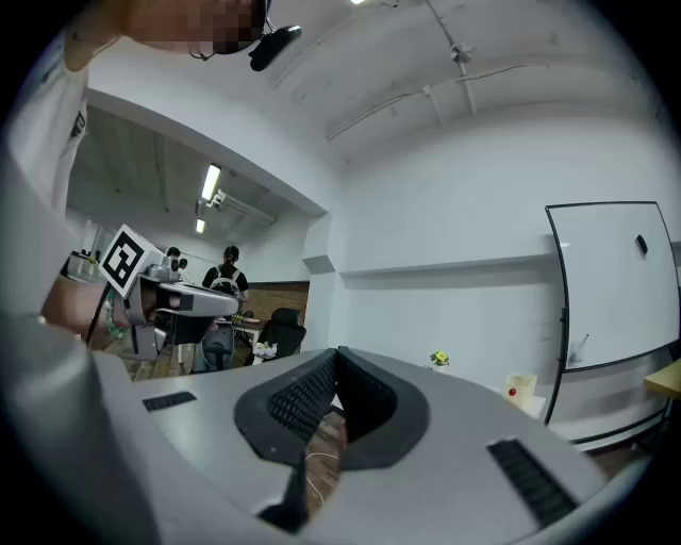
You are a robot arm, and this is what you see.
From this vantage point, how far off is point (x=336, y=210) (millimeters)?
roughly 1922 mm

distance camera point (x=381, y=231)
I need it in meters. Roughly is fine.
roughly 1.56 m

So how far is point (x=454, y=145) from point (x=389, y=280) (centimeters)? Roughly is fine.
roughly 160 cm

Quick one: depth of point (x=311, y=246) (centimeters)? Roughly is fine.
roughly 194 cm

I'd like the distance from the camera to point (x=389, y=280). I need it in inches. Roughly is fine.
roughly 60 in

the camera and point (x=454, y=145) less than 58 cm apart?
no

